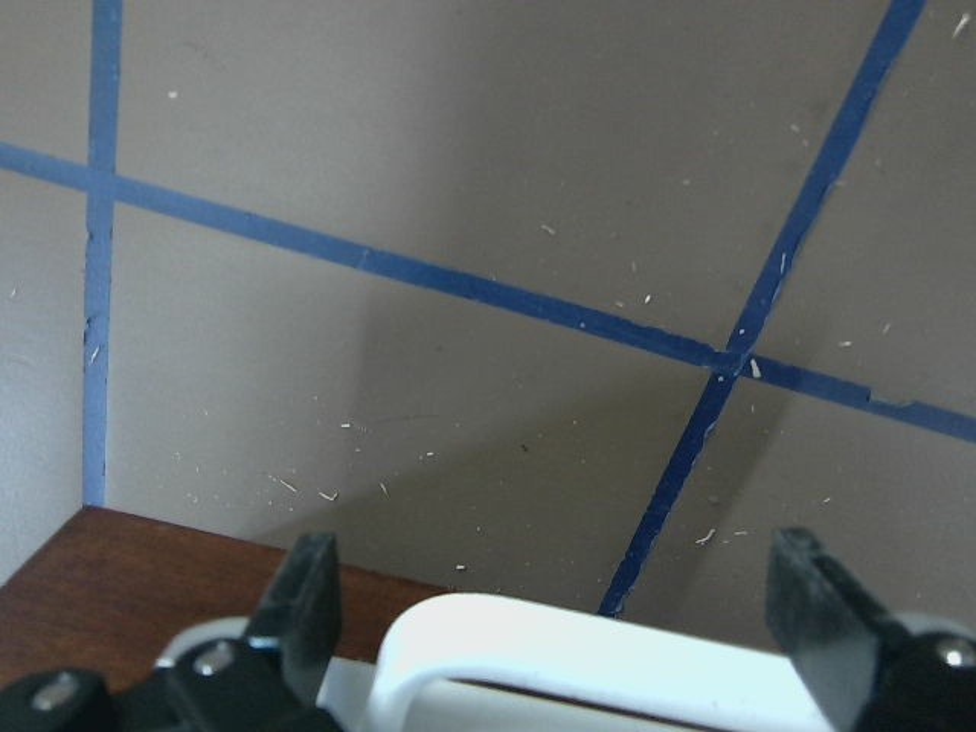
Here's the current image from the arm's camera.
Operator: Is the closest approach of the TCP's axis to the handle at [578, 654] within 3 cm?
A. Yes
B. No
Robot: B. No
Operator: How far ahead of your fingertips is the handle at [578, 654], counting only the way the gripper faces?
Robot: 20 mm
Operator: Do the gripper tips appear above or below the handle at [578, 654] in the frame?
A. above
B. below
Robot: A. above
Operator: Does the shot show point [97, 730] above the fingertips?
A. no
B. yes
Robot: A. no
